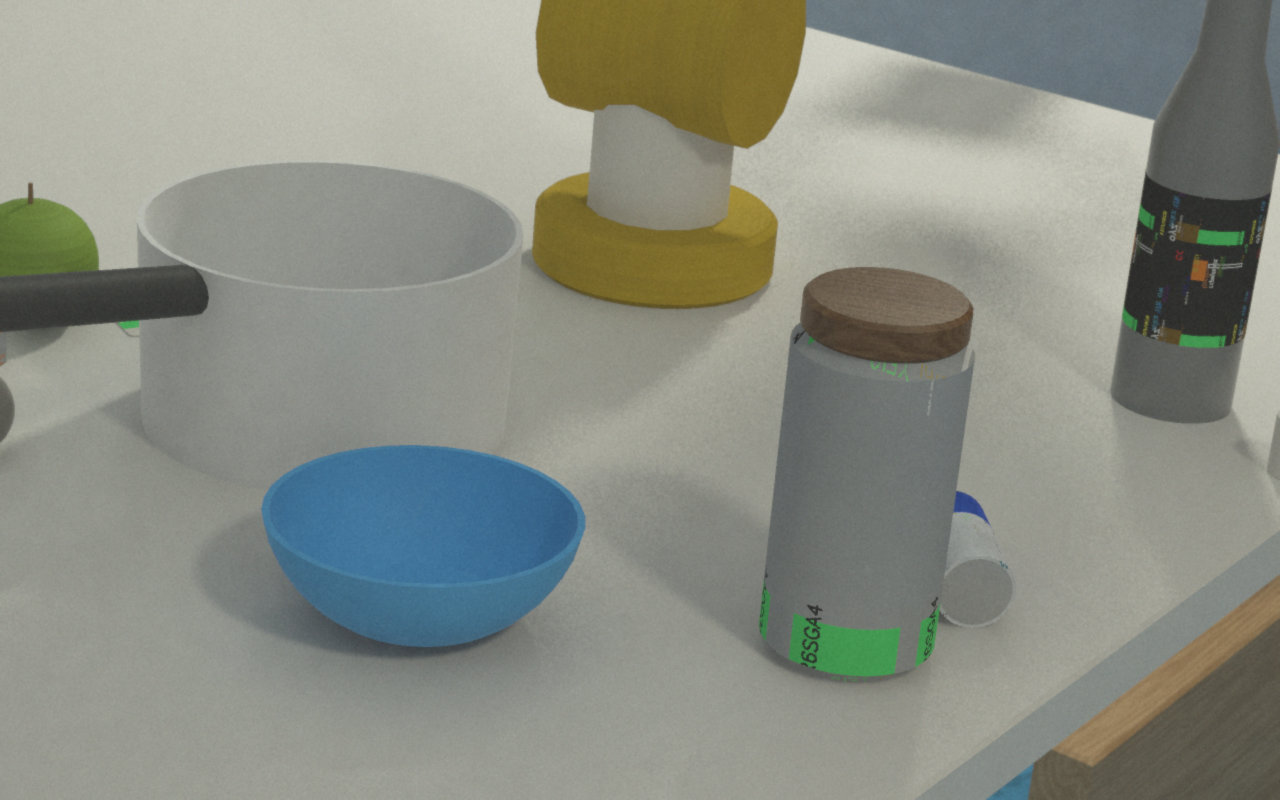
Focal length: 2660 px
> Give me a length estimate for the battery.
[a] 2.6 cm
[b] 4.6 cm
[b]
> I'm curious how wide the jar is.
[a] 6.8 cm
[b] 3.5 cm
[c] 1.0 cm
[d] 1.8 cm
[a]
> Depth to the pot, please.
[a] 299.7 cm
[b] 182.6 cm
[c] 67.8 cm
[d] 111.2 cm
[d]
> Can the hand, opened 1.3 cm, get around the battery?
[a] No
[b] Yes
[a]
